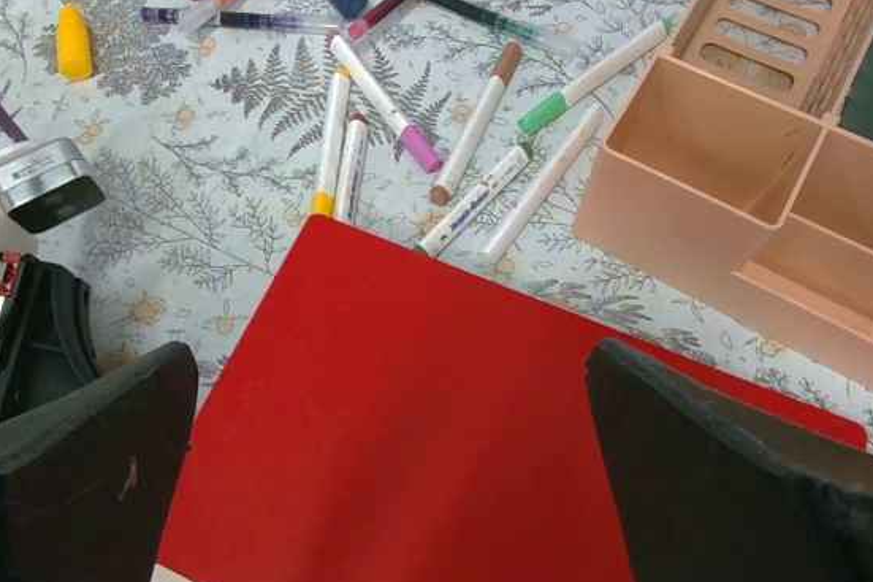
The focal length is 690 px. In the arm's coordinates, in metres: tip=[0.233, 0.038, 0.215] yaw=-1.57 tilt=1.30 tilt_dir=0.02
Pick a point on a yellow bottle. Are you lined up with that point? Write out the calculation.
Yellow bottle: at (73, 32)
Spot straight below the gripper: (426, 477)
Gap right in the picture ≈ -0.232 m
Gap up in the picture ≈ 0.290 m
Picture right, in the arm's axes = (cos(yaw), sin(yaw)) = (cos(-1.57), sin(-1.57)) = (0.001, -1.000)
Picture up, in the arm's axes = (-sin(yaw), cos(yaw)) = (1.000, 0.001)
Move = gap right × picture right + gap up × picture up = -0.232 × (0.001, -1.000) + 0.290 × (1.000, 0.001) = (0.290, 0.232) m
New position = tip + move = (0.233, 0.038) + (0.290, 0.232) = (0.523, 0.270) m
Distance to move = √(0.290² + 0.232²) = 0.371 m
Lined up (within 0.02 m)? 0.371 ≥ 0.02, so no
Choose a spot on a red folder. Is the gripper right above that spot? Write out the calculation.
Red folder: at (395, 513)
Spot straight below the gripper: (426, 477)
Gap right in the picture ≈ -0.014 m
Gap up in the picture ≈ -0.016 m
Picture right, in the arm's axes = (cos(yaw), sin(yaw)) = (cos(-1.57), sin(-1.57)) = (0.001, -1.000)
Picture up, in the arm's axes = (-sin(yaw), cos(yaw)) = (1.000, 0.001)
Move = gap right × picture right + gap up × picture up = -0.014 × (0.001, -1.000) + (-0.016) × (1.000, 0.001) = (-0.016, 0.014) m
New position = tip + move = (0.233, 0.038) + (-0.016, 0.014) = (0.217, 0.052) m
Distance to move = √((-0.016)² + 0.014²) = 0.021 m
Lined up (within 0.02 m)? 0.021 ≥ 0.02, so no
